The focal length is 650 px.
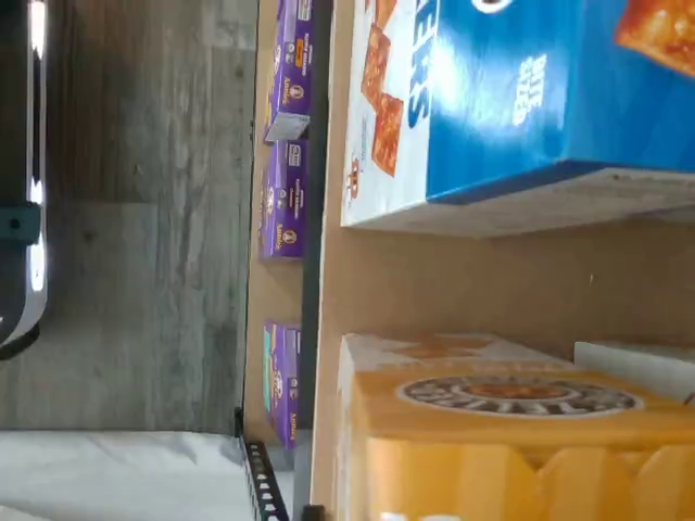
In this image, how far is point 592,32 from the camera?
0.385 feet

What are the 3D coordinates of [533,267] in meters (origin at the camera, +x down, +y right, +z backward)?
(-0.003, 0.093, -0.345)

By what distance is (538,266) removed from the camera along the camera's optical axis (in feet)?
1.134

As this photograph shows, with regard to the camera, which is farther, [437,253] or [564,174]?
[437,253]

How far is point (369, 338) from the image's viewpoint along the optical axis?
1.014 ft

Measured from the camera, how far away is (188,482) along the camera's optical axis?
926mm

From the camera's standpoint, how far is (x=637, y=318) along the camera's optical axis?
35.9cm

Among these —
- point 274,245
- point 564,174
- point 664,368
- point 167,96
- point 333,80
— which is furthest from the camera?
point 167,96

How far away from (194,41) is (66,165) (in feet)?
0.881

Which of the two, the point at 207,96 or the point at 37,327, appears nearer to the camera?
the point at 37,327

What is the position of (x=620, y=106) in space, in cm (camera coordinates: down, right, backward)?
(-2.9, 4.7, -11.7)

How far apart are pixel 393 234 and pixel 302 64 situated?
50.4cm

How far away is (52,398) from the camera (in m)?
0.962

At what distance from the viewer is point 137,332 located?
3.248 feet

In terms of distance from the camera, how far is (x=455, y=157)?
0.172m

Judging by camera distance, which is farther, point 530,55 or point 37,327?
point 37,327

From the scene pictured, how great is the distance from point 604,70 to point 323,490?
252 millimetres

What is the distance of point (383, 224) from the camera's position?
0.283 m

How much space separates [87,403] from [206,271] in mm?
258

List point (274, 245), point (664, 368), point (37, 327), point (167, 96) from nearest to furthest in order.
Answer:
point (664, 368), point (274, 245), point (37, 327), point (167, 96)

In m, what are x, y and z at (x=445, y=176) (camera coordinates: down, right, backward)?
(-0.026, 0.024, -0.178)

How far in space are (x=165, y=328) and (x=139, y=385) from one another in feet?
0.306

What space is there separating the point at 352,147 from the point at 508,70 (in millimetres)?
162
